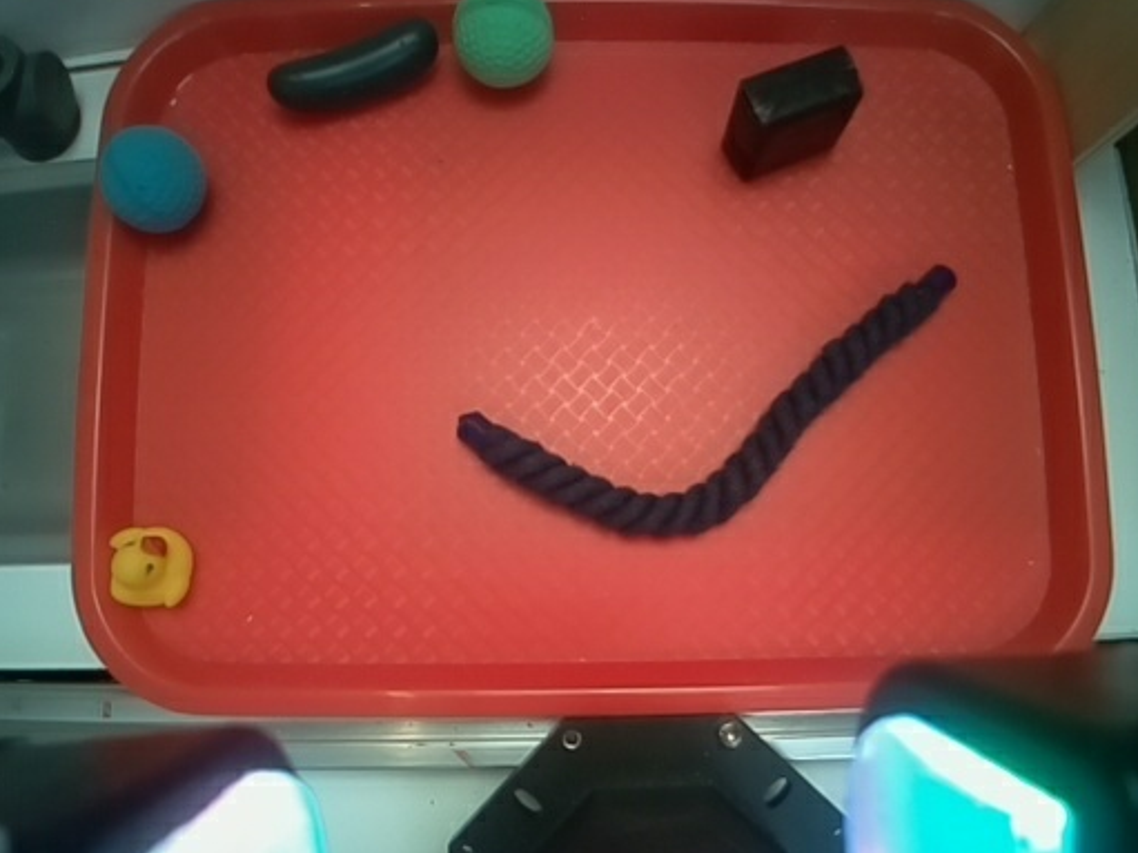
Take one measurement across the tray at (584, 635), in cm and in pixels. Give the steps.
Physical span: about 40.7 cm
Opposite edges: (83, 354), (1089, 342)
Span in pixels = sqrt((1089 - 83)^2 + (354 - 342)^2) = 1006 px
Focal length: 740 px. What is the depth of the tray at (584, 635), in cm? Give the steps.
Distance from the camera = focal length * physical span / span in pixels = 740 * 40.7 / 1006 = 29.9 cm
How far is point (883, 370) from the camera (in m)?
0.302
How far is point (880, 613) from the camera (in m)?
0.293
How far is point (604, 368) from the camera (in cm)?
29.9
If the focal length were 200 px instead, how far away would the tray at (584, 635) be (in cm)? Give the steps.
Distance from the camera = focal length * physical span / span in pixels = 200 * 40.7 / 1006 = 8.1 cm
